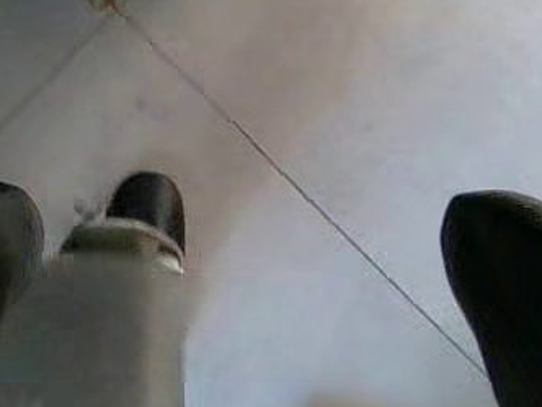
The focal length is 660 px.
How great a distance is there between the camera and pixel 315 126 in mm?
622

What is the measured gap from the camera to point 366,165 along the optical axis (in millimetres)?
624

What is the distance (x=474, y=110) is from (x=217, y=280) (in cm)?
28.2

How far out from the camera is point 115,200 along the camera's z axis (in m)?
0.591

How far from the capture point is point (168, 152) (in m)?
0.615

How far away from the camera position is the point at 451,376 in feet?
2.076

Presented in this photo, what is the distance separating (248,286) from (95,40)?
272mm

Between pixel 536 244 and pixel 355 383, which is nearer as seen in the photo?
pixel 536 244

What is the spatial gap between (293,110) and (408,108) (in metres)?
0.105

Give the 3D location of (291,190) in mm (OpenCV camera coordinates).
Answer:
(18, -13, 620)

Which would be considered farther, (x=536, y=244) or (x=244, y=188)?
(x=244, y=188)

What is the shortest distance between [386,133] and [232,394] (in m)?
0.280

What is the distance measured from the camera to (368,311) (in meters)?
0.628

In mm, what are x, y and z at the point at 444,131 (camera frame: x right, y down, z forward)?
(157, -67, 626)

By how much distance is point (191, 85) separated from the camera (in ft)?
2.007

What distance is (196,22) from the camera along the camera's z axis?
1.991 ft

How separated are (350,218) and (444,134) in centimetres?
11.5

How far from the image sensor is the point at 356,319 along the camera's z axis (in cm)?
62.8

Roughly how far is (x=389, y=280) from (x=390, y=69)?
0.192m

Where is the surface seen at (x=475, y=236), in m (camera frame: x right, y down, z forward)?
(0.029, 0.004, 0.100)

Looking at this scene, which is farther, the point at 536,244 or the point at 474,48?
the point at 474,48
